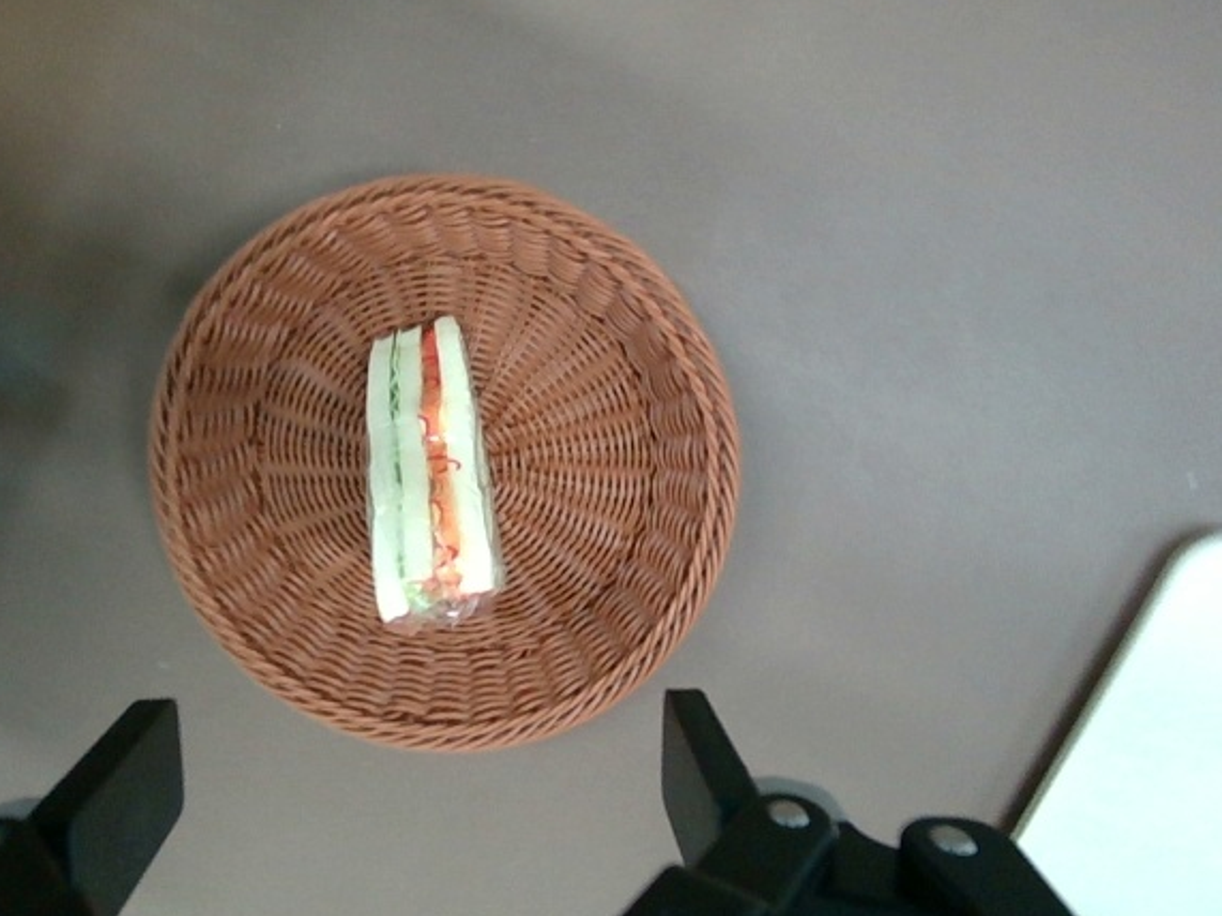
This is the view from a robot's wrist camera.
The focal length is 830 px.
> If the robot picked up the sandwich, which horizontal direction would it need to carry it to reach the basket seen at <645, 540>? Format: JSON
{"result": "right"}
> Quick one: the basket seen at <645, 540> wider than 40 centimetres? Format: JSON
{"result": false}
